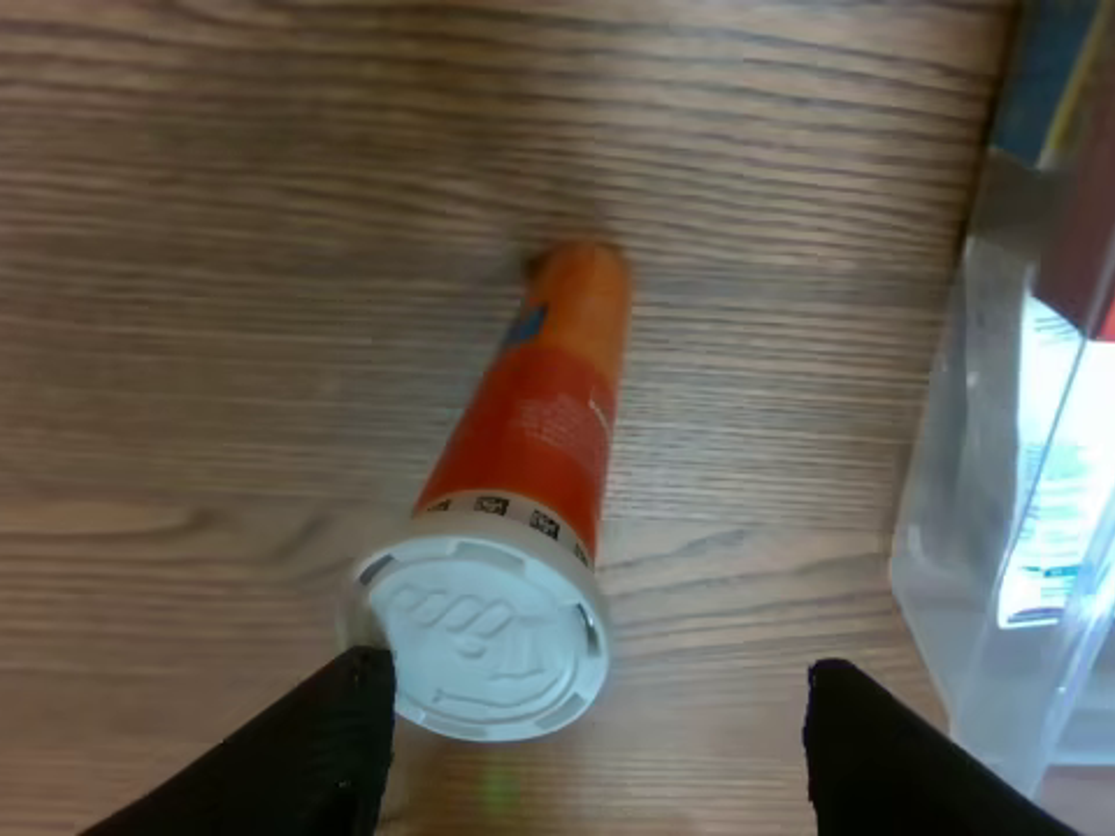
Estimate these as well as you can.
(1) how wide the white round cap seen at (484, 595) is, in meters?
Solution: roughly 0.027 m
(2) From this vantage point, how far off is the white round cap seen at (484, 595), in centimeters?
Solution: roughly 8.9 cm
